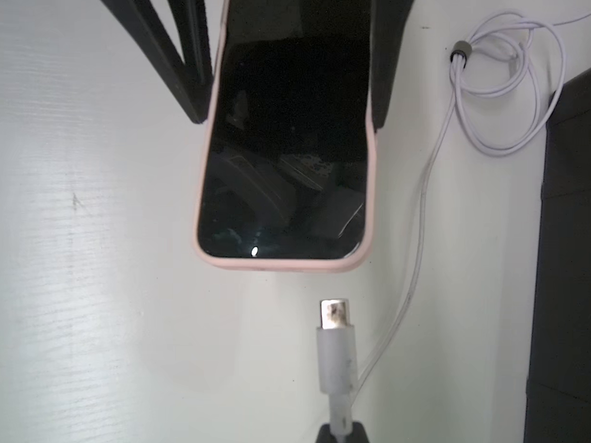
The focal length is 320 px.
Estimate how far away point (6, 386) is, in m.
0.183
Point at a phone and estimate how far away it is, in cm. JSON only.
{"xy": [286, 190], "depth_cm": 13.0}
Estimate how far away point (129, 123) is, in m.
0.208
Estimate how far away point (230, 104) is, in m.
0.141
